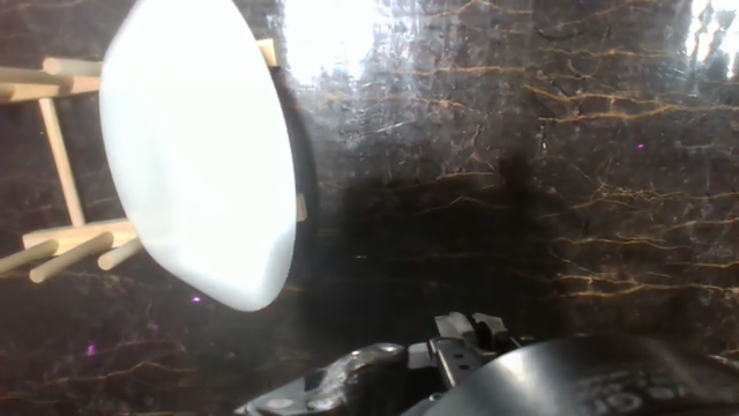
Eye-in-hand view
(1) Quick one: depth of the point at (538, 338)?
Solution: 447 mm
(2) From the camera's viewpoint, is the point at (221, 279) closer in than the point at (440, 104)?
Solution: yes
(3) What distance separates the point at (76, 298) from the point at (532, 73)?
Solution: 402 mm
